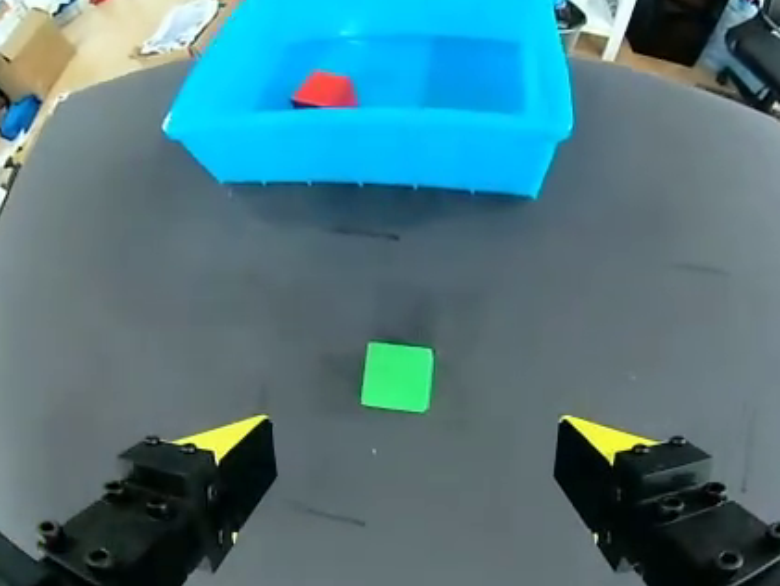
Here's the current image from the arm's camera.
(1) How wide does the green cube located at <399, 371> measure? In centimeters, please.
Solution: about 3.0 cm
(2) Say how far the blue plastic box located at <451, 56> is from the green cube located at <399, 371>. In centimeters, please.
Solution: about 23.4 cm
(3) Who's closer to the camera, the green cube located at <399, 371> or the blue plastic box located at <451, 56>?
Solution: the green cube
